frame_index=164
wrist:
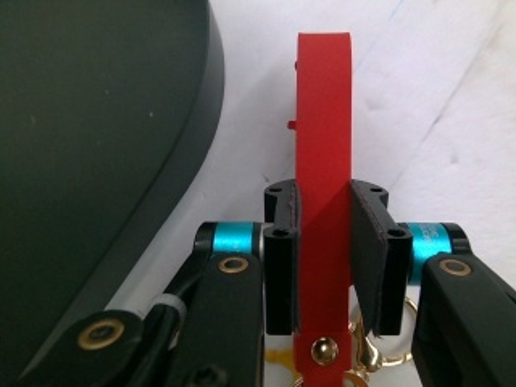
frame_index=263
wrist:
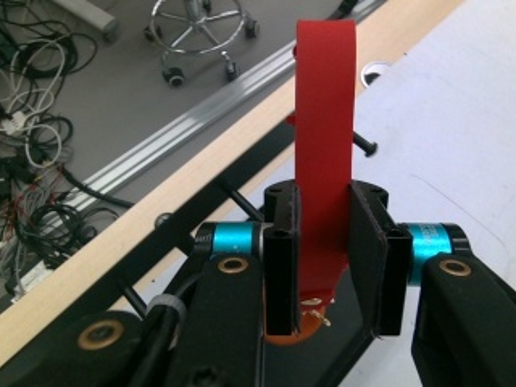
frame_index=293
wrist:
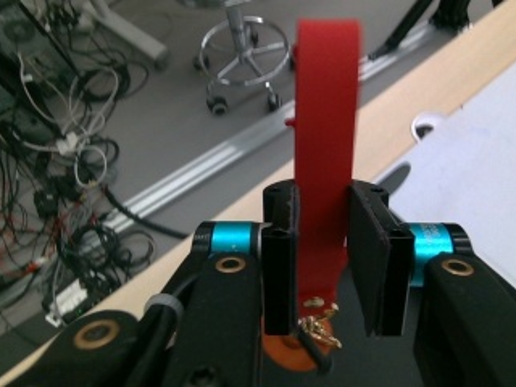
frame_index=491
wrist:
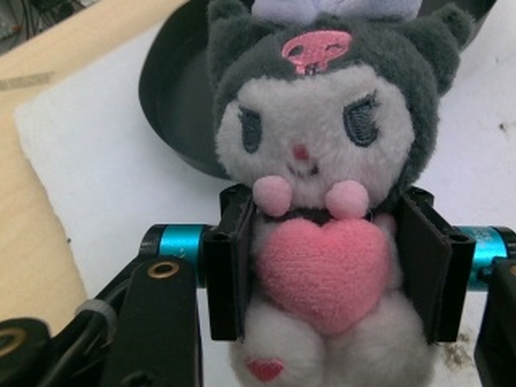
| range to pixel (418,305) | 7.6 cm. |
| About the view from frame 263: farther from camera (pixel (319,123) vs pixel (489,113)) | Pixel (489,113). |
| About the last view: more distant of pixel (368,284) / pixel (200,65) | Pixel (200,65). |
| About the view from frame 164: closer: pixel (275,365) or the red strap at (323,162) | The red strap at (323,162). |
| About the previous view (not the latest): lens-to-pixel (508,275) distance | 30.7 cm. |
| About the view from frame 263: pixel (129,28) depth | 135.5 cm. |
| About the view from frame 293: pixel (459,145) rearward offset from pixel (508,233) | 4.9 cm. |
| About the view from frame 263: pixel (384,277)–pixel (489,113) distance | 41.3 cm. |
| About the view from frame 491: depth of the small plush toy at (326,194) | 8.4 cm. |
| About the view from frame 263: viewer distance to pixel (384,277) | 7.5 cm. |
